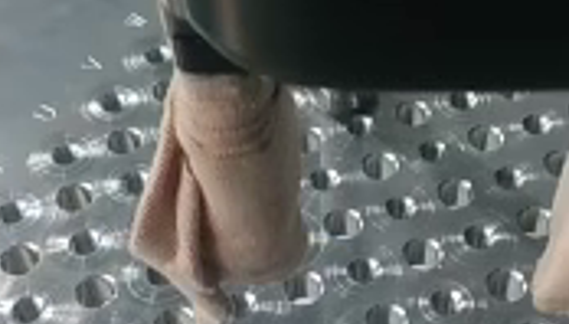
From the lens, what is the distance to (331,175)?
23.7cm

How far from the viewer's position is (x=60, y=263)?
8.76 inches

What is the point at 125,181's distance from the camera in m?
0.239

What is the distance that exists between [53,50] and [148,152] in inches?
1.84

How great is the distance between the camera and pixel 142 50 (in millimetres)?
269

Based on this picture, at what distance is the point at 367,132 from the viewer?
24.6 centimetres

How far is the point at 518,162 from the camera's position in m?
0.237

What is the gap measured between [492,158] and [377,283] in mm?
47

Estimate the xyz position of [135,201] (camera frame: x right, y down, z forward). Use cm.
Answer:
(-3.4, 0.9, 23.4)

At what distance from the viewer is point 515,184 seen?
0.765 ft

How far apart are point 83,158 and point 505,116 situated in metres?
0.104

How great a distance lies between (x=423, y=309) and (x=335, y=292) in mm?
19

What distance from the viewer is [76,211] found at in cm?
23.3

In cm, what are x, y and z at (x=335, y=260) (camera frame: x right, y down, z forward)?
(1.1, 2.2, 22.0)

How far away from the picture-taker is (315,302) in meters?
0.212

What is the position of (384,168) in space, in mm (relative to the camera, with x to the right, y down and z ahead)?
(24, 2, 238)
